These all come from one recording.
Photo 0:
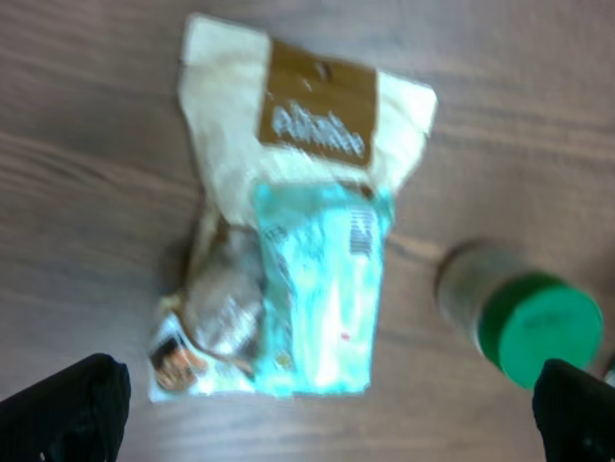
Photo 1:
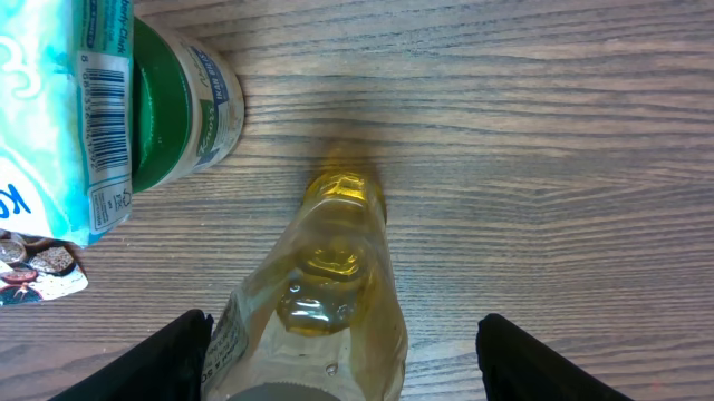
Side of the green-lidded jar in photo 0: right.
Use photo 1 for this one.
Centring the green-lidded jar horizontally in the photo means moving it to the right.
